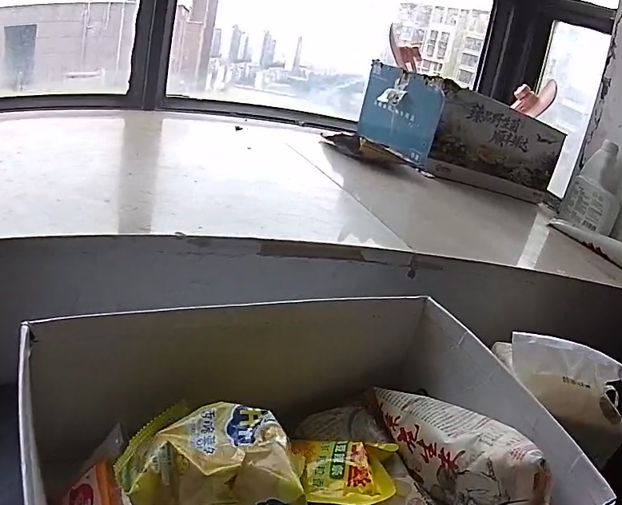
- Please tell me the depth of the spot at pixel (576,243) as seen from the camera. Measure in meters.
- Roughly 0.720 meters.
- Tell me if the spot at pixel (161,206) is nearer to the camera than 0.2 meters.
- No.
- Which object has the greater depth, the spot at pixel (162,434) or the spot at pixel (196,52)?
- The spot at pixel (196,52).
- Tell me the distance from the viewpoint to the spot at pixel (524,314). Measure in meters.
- Roughly 0.517 meters.
